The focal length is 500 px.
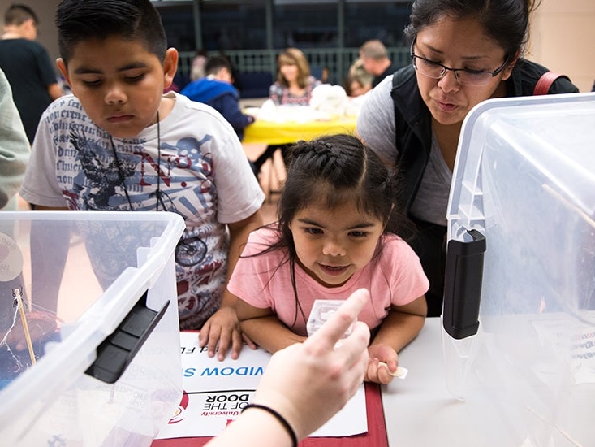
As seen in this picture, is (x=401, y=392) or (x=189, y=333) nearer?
(x=401, y=392)

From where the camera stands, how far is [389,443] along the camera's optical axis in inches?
25.7

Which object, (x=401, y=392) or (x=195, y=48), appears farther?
(x=195, y=48)

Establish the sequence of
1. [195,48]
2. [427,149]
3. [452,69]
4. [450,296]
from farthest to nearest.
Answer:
[195,48], [427,149], [452,69], [450,296]

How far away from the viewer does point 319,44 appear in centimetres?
821

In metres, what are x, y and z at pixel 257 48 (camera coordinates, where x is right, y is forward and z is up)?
(-0.66, 8.38, 2.93)

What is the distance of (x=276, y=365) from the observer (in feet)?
1.39

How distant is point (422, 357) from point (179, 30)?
8.63 m

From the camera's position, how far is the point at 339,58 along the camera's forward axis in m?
7.96

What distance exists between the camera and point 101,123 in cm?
93

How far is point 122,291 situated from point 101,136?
2.01ft

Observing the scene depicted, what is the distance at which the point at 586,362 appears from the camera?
1.48 feet

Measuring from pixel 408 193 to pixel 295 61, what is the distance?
3.88 metres

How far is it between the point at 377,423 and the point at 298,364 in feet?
1.10

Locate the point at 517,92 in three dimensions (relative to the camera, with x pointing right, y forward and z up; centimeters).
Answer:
(45, 99, 27)

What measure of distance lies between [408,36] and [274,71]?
24.5ft

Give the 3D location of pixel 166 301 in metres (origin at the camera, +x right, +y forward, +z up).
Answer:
(-0.15, 0.59, -0.09)

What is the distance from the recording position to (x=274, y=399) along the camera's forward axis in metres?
0.40

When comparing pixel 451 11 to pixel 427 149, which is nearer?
pixel 451 11

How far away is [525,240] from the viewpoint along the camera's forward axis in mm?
511

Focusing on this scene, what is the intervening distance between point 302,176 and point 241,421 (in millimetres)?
542

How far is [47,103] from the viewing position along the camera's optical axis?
348 cm

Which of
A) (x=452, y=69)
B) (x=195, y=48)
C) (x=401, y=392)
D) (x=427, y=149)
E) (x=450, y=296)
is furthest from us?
(x=195, y=48)
